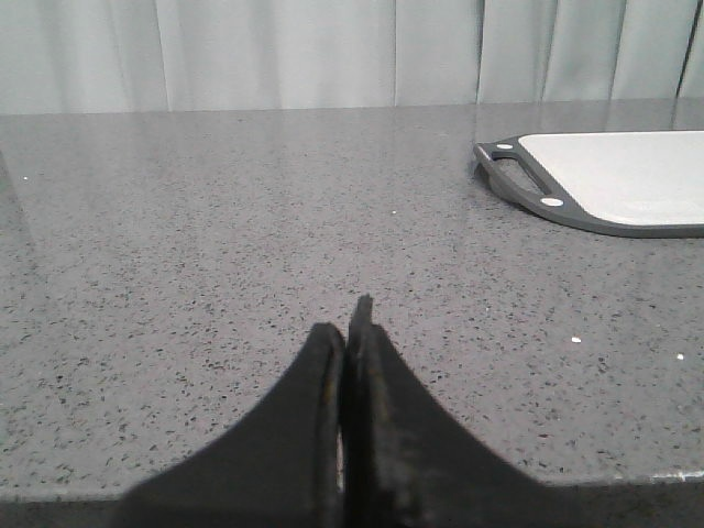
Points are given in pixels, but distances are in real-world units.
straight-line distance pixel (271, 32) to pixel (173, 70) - 144 millimeters
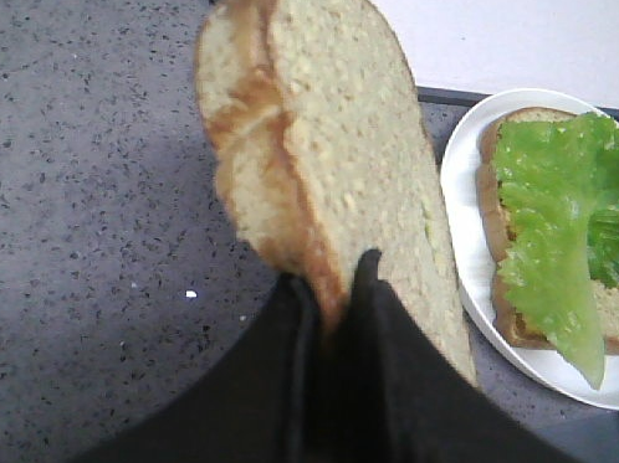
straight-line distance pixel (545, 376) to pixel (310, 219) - 241 millimeters
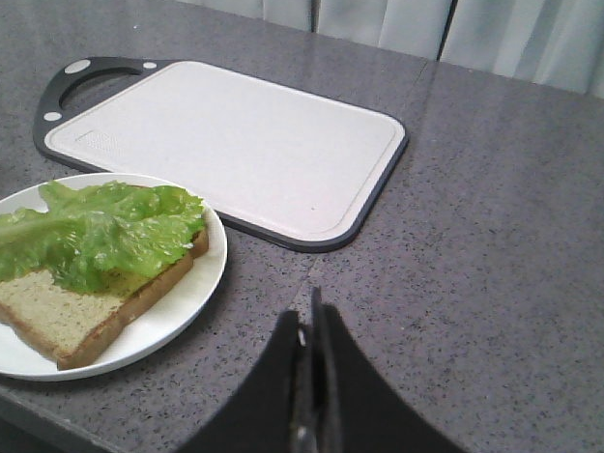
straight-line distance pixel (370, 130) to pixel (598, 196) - 228 millimeters
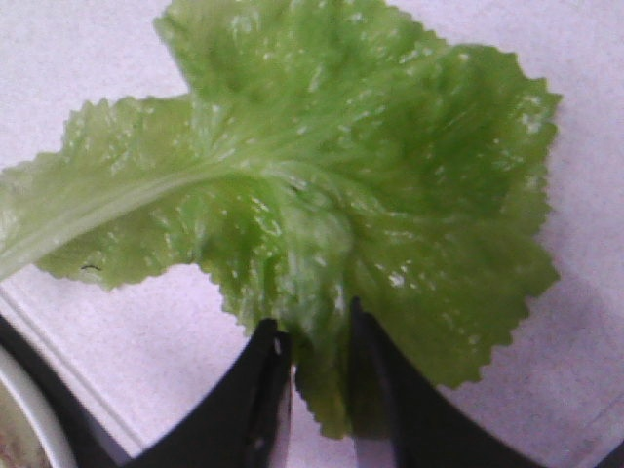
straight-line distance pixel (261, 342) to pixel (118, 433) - 81 millimeters
